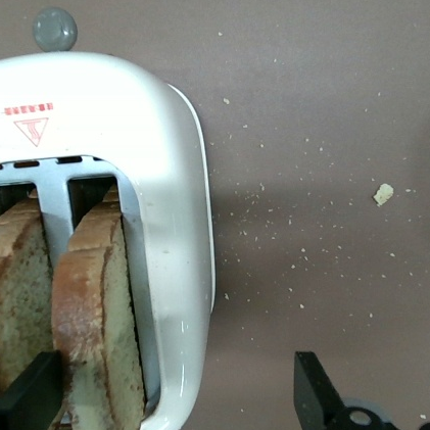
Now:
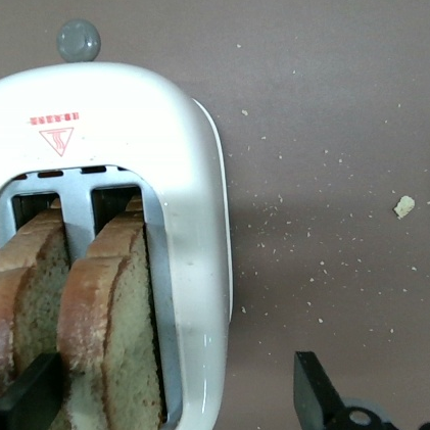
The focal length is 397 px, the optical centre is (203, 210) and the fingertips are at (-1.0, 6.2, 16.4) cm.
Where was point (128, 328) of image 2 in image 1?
[114, 316]
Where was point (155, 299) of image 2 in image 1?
[133, 287]
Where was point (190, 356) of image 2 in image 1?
[167, 343]
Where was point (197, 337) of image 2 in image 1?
[174, 323]
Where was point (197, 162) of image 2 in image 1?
[173, 152]
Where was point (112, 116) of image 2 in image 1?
[87, 107]
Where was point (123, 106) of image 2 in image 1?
[97, 97]
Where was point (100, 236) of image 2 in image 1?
[80, 228]
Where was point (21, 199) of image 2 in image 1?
out of view
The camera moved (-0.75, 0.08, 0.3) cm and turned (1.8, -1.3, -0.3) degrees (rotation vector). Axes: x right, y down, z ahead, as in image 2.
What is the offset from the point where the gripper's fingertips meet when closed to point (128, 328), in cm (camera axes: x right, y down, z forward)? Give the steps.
Match in image 1: (114, 316)
Lens distortion: small
Without the rotation = (114, 316) rotated by (-1.8, 1.3, 0.3) degrees = (122, 328)
Disparity in x = 122 - 128 = -6 px, too small to triangulate
Estimated depth ~ 16.5 cm
Right of the camera = (x - centre x) * depth / focal length = (128 - 203) * 16.5 / 397 = -3.1 cm
Down from the camera = (y - centre y) * depth / focal length = (328 - 210) * 16.5 / 397 = 4.9 cm
Offset = (right, down, depth) - fingertips = (-3.1, 4.9, 16.5) - (-1.0, 6.2, 16.4) = (-2.1, -1.3, 0.1) cm
Would closing now pinch that exact spot? maybe
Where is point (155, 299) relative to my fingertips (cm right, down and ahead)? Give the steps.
Match in image 1: (133, 287)
Lens distortion: small
Without the rotation = (133, 287) rotated by (-1.8, 1.3, 0.3) degrees = (141, 299)
Disparity in x = 141 - 155 = -14 px
Pixels from centre = 141 - 203 = -62 px
Depth = (focal length * move right - pixels from centre * move ahead) / disparity = (397 * (-0.75) - (-62) * 0.3) / (-14) = (-297.75 - (-18.6)) / (-14) = -279.15 / (-14) = 19.9 cm
Right of the camera = (x - centre x) * depth / focal length = (155 - 203) * 19.9 / 397 = -2.4 cm
Down from the camera = (y - centre y) * depth / focal length = (299 - 210) * 19.9 / 397 = 4.5 cm
Offset = (right, down, depth) - fingertips = (-2.4, 4.5, 19.9) - (-1.0, 6.2, 16.4) = (-1.4, -1.7, 3.5) cm
Would closing now pinch that exact spot? no
